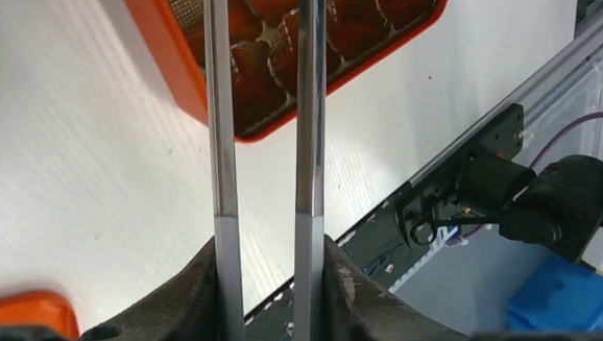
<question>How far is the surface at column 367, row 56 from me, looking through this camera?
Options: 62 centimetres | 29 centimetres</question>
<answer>29 centimetres</answer>
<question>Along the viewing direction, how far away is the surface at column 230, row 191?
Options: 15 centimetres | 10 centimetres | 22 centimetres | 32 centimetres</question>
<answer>10 centimetres</answer>
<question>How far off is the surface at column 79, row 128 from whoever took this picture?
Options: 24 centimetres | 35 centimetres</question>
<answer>24 centimetres</answer>
